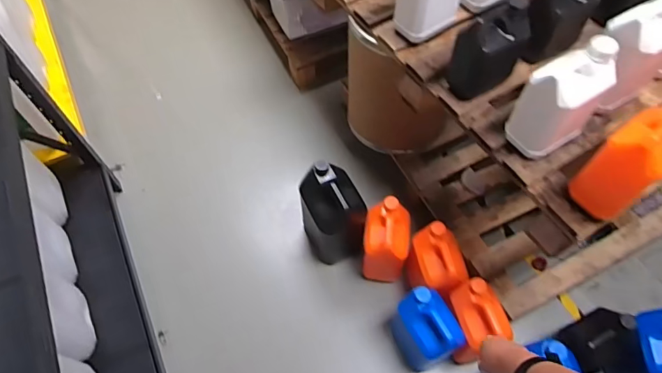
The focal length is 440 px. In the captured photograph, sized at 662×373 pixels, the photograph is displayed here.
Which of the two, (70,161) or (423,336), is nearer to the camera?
(423,336)

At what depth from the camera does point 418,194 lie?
1.62 meters

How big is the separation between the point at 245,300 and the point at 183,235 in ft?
1.15

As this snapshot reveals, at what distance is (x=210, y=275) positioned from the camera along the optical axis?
167.2 cm

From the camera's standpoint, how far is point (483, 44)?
95.7 cm

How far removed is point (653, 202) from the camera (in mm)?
1720

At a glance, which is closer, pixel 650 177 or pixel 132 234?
pixel 650 177

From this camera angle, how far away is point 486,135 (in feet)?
3.41

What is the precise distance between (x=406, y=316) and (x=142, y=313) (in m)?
0.79

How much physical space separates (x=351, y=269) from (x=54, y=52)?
1.57 meters

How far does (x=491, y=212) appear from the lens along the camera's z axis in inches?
60.76

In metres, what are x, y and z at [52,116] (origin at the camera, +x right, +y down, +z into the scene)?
(-0.913, -0.228, 1.426)

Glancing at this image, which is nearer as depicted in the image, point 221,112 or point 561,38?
point 561,38

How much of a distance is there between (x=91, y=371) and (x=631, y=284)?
1734 millimetres

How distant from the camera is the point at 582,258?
4.836 feet

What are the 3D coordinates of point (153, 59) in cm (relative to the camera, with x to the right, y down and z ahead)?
(-88.3, -63.2, 216.9)

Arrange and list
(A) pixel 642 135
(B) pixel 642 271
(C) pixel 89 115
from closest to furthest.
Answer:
(A) pixel 642 135 < (B) pixel 642 271 < (C) pixel 89 115

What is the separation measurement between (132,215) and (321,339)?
0.86 m

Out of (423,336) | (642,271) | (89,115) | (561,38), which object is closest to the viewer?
(561,38)

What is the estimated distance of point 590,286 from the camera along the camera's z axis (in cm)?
157.9

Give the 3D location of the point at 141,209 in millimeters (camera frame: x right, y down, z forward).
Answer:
(-745, 89, 1712)

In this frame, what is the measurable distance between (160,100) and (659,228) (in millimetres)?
2070

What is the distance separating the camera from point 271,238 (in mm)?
1738
